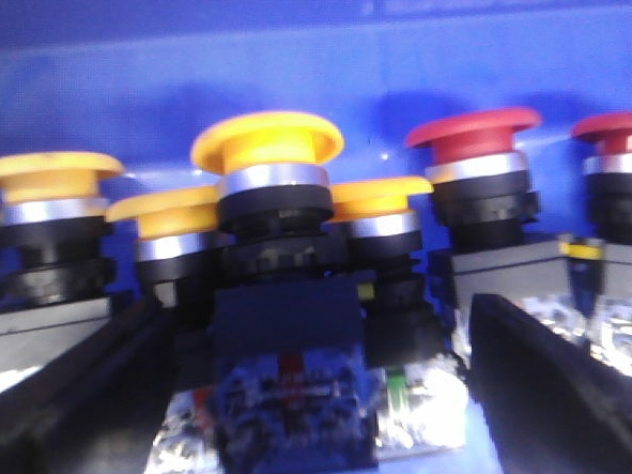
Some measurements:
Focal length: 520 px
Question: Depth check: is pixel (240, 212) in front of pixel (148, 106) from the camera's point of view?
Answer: yep

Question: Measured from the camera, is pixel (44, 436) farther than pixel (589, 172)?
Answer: nope

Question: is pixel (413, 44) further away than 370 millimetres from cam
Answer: nope

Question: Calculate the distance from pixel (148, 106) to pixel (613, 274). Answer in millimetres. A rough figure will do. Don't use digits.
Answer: one hundred fifty millimetres

